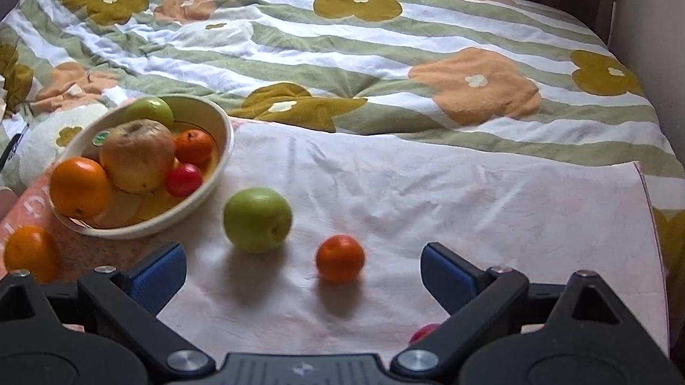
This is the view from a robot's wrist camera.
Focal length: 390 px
(1) With the large round orange at <80, 187> as the goal, is the required motion of the green apple at <256, 216> to the left or to the right in the image?
A: left
B: right
Solution: A
(2) Taking the small orange at <31, 249> as the fixed target, in which direction, right or left, must the green apple at <256, 216> travel within the frame?
A: left
B: right
Solution: A
(3) with the small orange at <31, 249> as reference, is the large round orange at <80, 187> up or down in the image
A: up
B: down
Solution: A
(4) Do you think the green apple at <256, 216> is narrow enough for the gripper fingers if they open to 2 centimetres?
A: Yes
B: No
Solution: B
